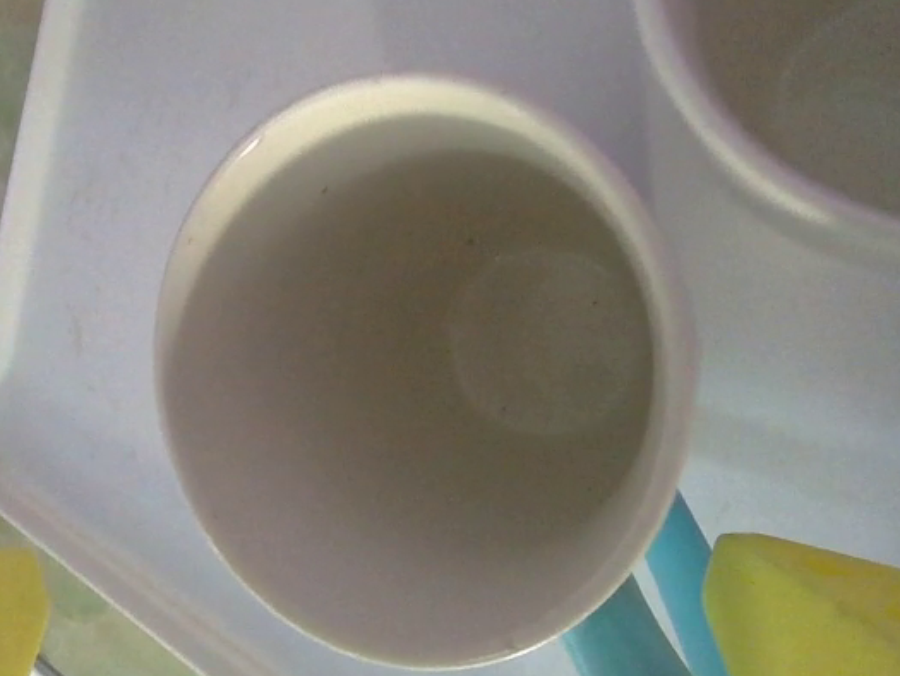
Robot self-check: advance 19 centimetres in gripper direction; still short of the blue cup @ (417, 371)? Yes or no?
No
is the blue cup @ (417, 371) more right than the gripper fingers
Yes or no?
Yes
